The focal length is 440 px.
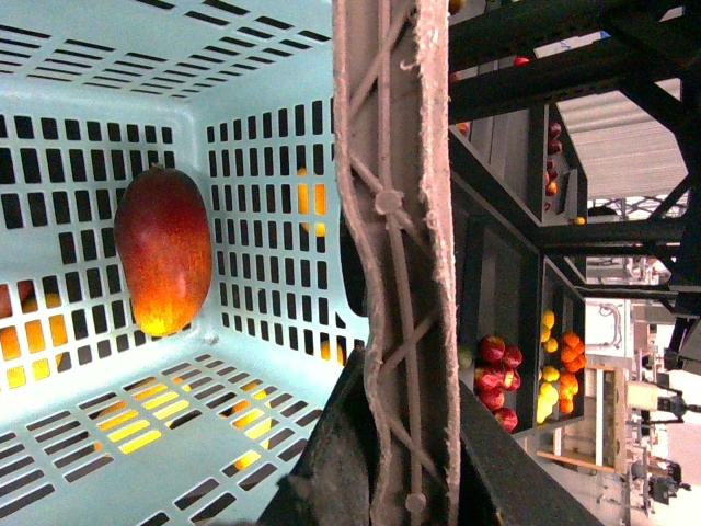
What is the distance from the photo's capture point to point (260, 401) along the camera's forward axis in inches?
11.80

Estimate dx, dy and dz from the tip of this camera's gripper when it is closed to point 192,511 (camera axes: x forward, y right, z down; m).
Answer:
(0.119, -0.089, 0.103)

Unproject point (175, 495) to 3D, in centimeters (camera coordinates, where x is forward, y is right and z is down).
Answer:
(22.8, -9.2, 12.0)

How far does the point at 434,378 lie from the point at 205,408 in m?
0.258

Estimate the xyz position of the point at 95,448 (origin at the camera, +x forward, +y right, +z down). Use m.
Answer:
(0.254, -0.149, 0.106)

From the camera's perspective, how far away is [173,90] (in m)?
0.291

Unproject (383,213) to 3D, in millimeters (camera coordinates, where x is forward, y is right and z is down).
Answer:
(68, 5, -8)

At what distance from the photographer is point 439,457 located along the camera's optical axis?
0.226ft

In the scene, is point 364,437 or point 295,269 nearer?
point 364,437

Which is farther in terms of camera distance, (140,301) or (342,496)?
(140,301)

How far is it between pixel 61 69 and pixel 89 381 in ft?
0.650

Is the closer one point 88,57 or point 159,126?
point 88,57

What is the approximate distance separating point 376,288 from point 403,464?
2.8 cm

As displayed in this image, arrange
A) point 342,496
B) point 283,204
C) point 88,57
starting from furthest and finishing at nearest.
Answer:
1. point 283,204
2. point 88,57
3. point 342,496

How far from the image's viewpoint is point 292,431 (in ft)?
0.907

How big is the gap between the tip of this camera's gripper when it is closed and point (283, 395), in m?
0.226

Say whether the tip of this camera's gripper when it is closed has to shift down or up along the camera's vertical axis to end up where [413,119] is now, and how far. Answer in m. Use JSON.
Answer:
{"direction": "up", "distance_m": 0.044}

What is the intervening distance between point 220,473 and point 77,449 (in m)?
0.087

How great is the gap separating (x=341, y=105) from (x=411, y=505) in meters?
0.064

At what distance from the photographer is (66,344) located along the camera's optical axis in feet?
0.938

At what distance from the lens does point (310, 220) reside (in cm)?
29.7

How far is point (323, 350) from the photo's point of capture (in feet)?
1.017

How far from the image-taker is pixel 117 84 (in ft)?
0.883

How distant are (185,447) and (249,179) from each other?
0.604 ft

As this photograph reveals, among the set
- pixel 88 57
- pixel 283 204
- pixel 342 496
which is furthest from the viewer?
pixel 283 204

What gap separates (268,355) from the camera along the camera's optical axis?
1.113ft

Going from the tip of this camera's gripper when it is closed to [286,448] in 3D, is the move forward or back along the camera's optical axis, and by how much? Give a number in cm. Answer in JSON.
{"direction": "forward", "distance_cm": 16.2}
